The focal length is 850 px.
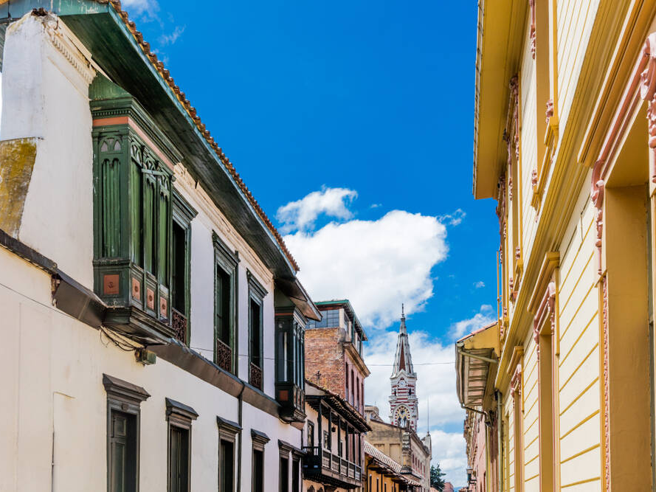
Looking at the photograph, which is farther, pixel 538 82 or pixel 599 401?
pixel 538 82

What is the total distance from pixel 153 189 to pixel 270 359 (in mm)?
8778

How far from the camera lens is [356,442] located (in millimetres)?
35738

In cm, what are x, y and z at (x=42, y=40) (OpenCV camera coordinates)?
(-299, -215, 884)

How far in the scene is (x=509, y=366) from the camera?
11.4 m

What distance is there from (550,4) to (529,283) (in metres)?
2.63

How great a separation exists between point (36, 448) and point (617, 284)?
5.96 m

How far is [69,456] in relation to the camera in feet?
28.6

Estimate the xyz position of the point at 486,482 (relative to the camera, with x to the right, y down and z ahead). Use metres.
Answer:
(4.20, 6.26, 22.50)

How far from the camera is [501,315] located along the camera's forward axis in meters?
13.4

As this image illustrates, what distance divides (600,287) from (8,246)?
5.33 meters

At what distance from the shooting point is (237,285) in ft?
53.0

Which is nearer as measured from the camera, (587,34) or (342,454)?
(587,34)

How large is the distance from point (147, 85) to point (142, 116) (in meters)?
0.78

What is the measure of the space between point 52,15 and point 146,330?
371 centimetres

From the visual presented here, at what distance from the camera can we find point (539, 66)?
683 centimetres

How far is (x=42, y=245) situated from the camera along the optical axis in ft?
27.7

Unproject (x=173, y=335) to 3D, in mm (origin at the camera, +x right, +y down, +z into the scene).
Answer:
(-1999, 1167, 10950)

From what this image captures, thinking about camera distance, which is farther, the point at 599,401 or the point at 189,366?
the point at 189,366

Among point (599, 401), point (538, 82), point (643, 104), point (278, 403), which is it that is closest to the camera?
point (643, 104)

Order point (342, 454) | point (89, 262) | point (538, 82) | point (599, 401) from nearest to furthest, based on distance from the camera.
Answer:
point (599, 401) → point (538, 82) → point (89, 262) → point (342, 454)

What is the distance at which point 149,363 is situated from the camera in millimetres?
11157

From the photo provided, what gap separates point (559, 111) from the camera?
5490 millimetres
